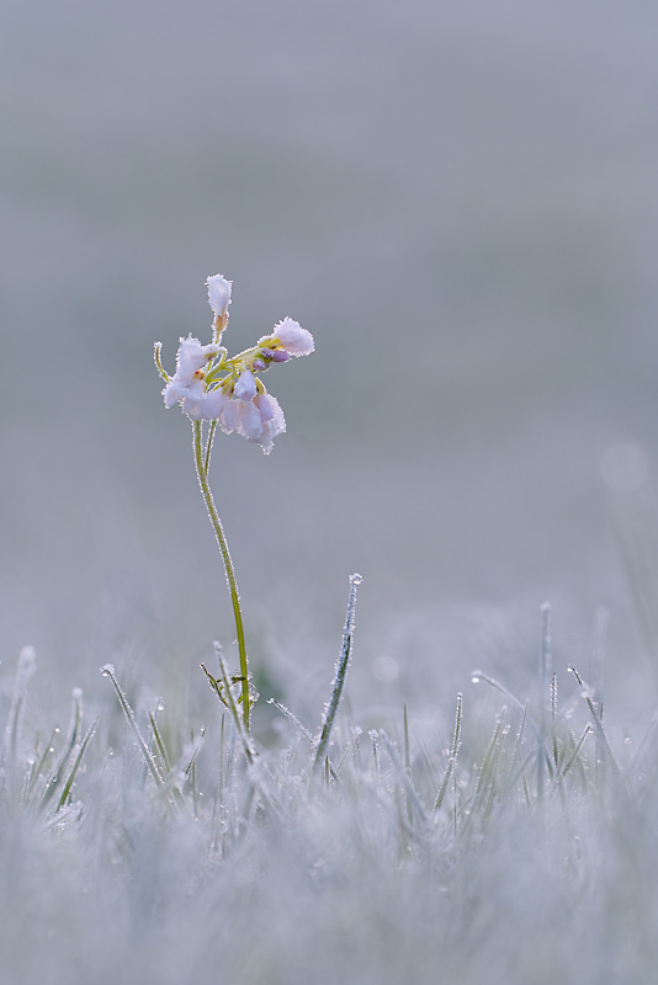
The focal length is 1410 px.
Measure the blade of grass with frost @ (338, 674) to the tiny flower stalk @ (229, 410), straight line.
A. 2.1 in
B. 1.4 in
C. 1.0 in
A
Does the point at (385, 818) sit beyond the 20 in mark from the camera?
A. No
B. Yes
A
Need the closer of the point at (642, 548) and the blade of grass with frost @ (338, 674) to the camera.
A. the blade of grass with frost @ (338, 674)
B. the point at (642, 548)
A
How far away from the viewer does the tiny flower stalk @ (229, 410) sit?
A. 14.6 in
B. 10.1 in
B
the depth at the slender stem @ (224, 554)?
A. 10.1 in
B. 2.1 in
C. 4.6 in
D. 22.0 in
A
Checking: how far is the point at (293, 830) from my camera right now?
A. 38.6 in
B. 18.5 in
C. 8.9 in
C
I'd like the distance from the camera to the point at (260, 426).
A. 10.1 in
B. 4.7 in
A
